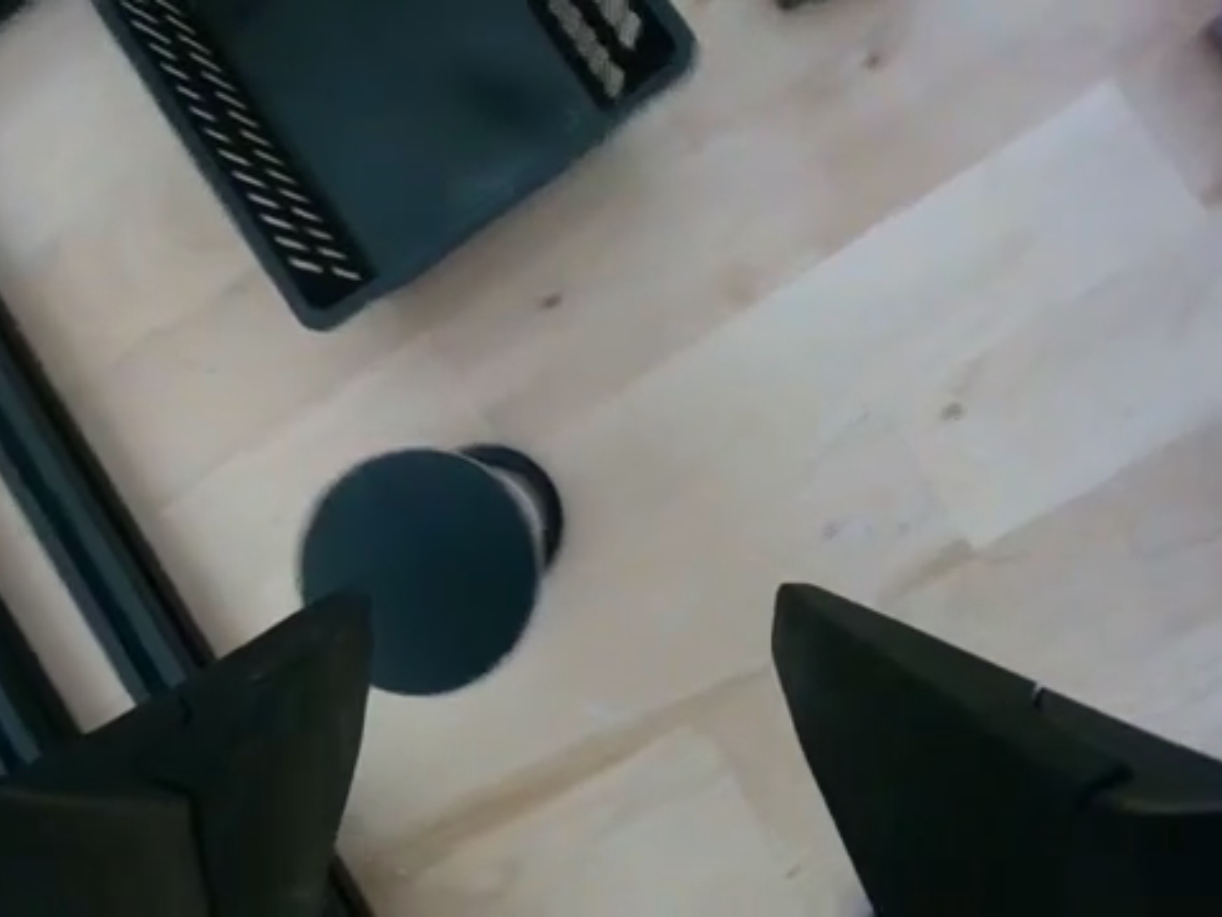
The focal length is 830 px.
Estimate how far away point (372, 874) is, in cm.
25.6
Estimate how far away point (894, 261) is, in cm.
22.9
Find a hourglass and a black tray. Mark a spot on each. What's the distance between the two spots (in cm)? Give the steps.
Hourglass: pixel (426, 566), depth ≈ 14.8 cm
Black tray: pixel (411, 115), depth ≈ 24.5 cm
Offset across the image ≈ 12.3 cm
Depth offset = 24.5 - 14.8 = 9.7 cm
Distance = √(offset across the image² + depth offset²) = √(12.3² + 9.7²) = 15.7 cm
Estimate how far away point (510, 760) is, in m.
0.25
